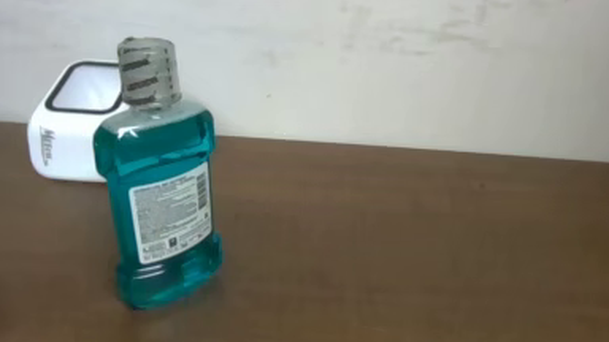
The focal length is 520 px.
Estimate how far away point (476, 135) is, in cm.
63.4
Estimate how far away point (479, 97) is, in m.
0.611
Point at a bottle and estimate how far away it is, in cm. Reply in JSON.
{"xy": [154, 141], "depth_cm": 30.5}
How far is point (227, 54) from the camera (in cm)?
59.3
